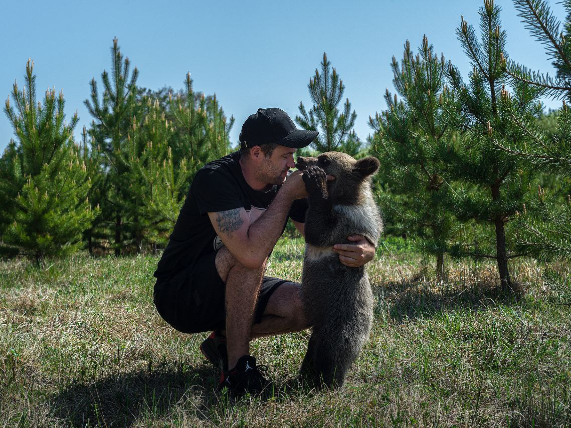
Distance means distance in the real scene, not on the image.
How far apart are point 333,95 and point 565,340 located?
6044 millimetres

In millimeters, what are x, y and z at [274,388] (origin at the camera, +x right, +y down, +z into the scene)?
(-74, 1224, 3154)

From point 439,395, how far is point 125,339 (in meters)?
2.74

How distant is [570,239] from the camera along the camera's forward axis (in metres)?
3.25

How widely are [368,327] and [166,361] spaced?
1.67 meters

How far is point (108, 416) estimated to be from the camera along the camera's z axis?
282cm

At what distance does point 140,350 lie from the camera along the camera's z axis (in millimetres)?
3790

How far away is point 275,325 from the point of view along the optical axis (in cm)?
352

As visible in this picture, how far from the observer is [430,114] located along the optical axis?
20.6 ft

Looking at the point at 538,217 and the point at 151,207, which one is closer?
the point at 538,217

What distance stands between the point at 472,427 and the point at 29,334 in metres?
3.65

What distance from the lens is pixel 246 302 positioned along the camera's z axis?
3179mm

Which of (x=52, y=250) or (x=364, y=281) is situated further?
(x=52, y=250)

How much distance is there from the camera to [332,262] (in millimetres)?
3104

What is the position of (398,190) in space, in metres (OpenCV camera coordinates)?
(1.71, -0.35, 6.84)

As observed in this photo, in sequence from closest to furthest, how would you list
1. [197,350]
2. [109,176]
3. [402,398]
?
[402,398], [197,350], [109,176]

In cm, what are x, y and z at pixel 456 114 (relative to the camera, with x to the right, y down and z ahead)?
(196, -115, 520)

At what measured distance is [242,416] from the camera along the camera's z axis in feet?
8.71

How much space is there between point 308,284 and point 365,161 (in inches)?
39.3

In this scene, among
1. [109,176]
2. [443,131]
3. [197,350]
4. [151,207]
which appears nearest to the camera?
[197,350]

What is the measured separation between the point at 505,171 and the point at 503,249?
935mm

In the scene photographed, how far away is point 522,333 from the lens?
12.7 ft

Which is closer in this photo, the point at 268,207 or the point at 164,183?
the point at 268,207
